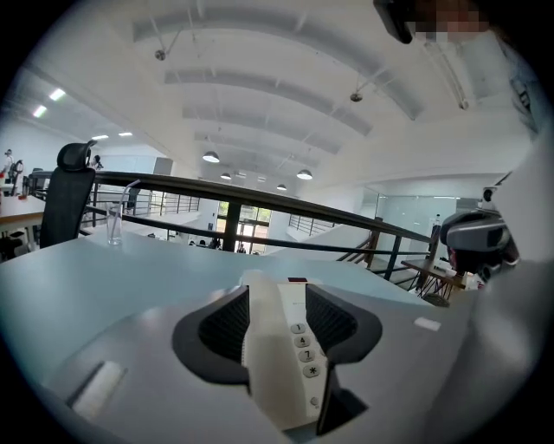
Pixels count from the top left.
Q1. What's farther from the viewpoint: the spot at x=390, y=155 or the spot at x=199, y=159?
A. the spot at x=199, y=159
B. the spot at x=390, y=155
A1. A. the spot at x=199, y=159

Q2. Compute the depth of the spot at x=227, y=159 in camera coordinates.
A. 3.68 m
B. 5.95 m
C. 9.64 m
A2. B. 5.95 m

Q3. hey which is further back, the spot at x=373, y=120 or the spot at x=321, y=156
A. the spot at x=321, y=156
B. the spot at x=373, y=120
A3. A. the spot at x=321, y=156

